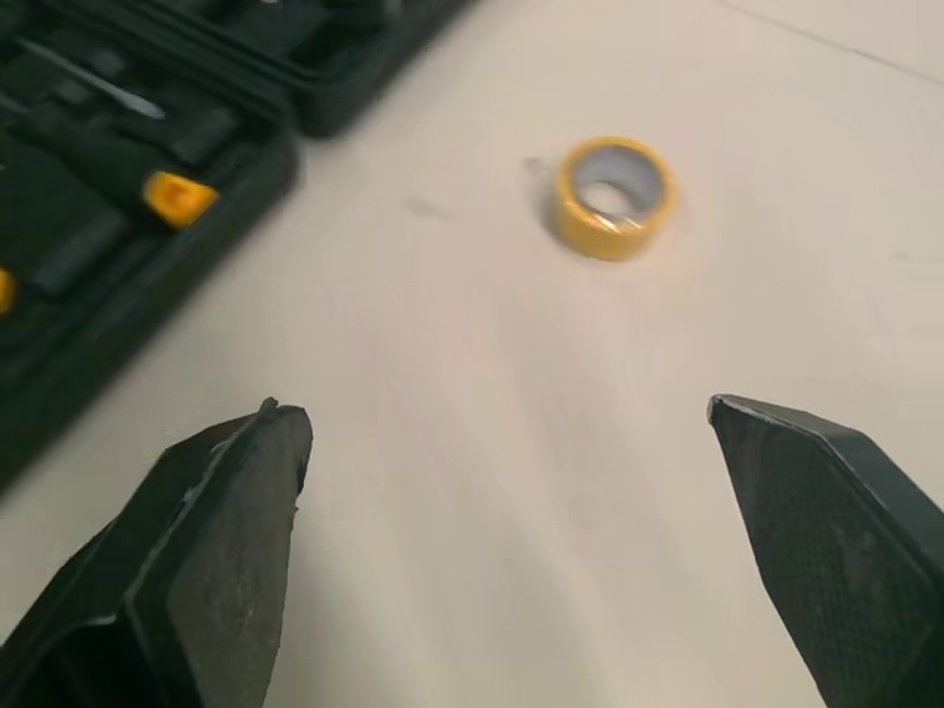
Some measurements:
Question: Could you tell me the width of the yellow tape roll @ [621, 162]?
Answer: 44 mm

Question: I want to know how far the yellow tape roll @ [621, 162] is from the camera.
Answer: 223 mm

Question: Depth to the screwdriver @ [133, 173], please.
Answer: 209 mm

